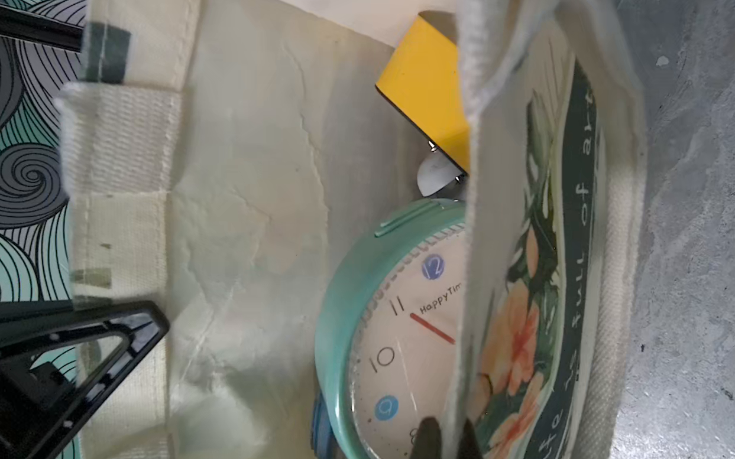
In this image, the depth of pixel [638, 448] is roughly twelve inches.
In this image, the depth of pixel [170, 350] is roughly eight inches.
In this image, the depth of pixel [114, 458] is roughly eight inches.
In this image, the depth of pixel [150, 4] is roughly six inches.
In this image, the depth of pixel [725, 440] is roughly ten inches.
